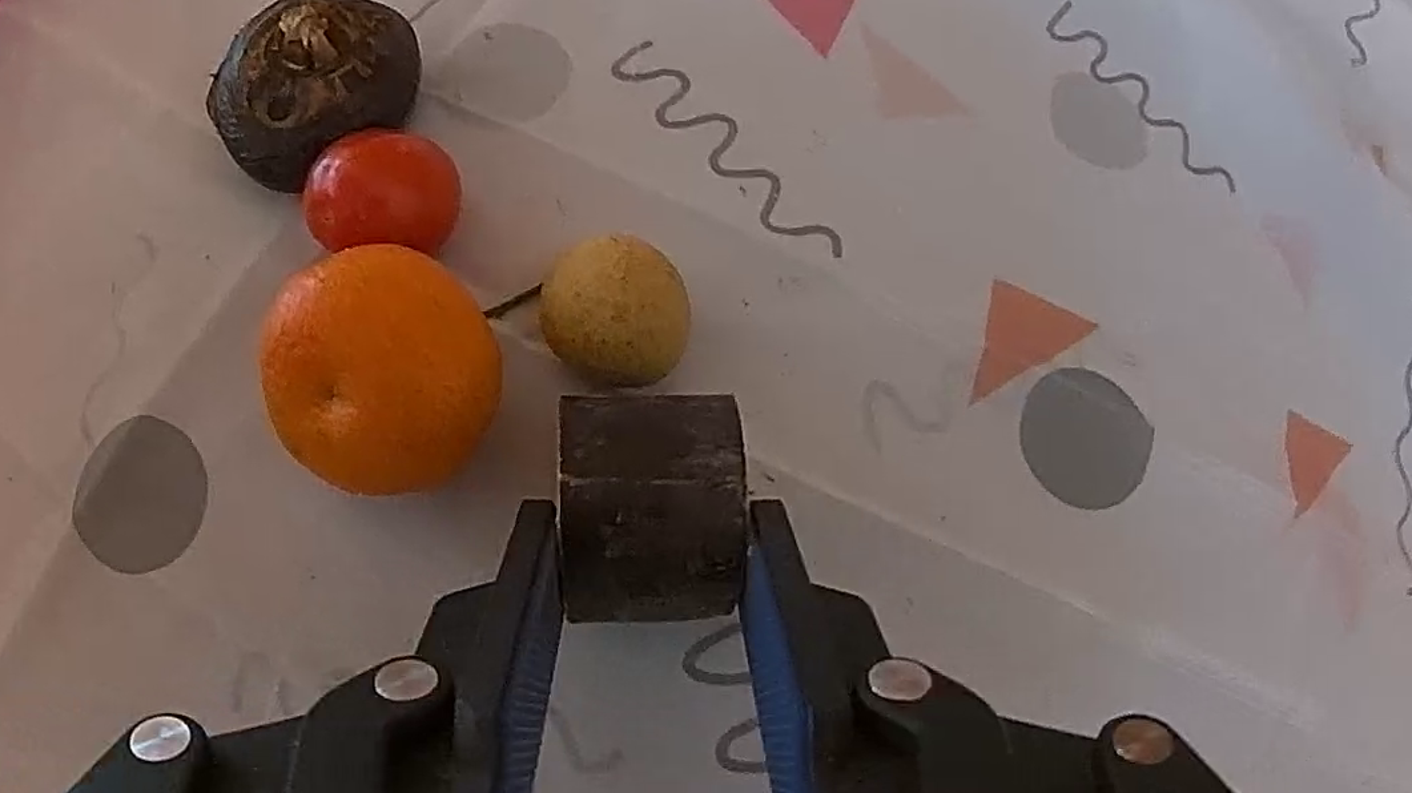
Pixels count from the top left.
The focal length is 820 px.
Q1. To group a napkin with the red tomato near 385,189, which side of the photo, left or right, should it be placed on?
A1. left

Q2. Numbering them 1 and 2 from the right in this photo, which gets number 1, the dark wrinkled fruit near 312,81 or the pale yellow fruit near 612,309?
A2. the pale yellow fruit

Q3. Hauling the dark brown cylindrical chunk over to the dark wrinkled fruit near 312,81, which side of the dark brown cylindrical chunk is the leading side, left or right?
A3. left

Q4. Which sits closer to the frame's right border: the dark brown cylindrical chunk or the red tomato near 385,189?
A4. the dark brown cylindrical chunk

